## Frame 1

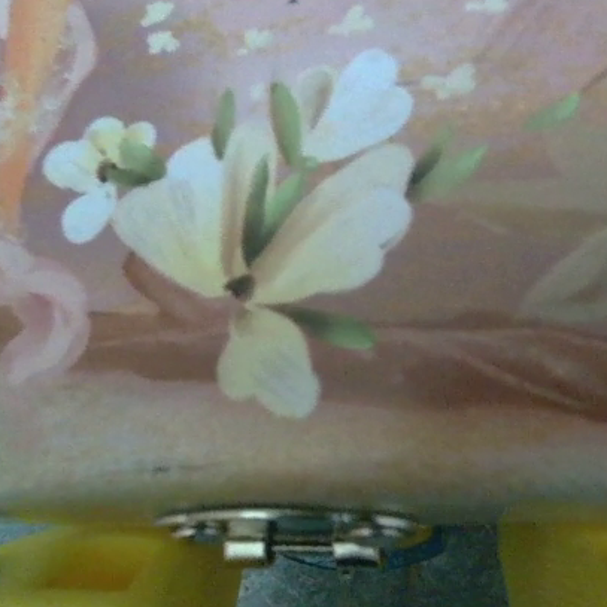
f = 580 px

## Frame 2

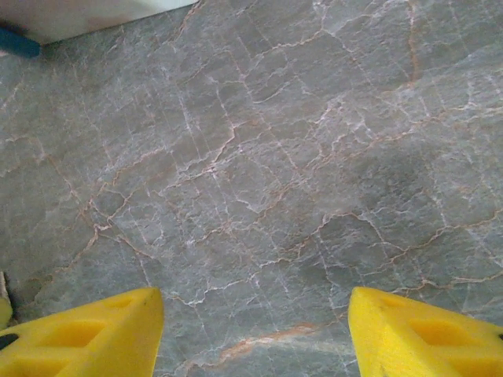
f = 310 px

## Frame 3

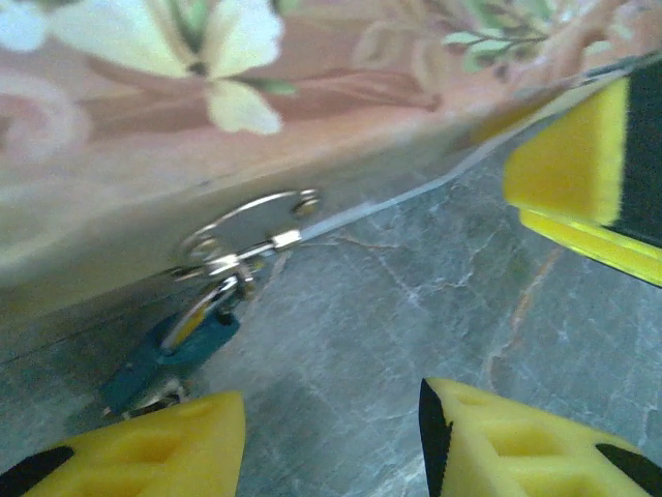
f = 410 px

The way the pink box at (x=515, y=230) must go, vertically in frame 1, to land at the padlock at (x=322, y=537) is down.
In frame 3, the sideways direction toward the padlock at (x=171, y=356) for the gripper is left.
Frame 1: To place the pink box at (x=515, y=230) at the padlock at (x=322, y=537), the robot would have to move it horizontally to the left in the image.
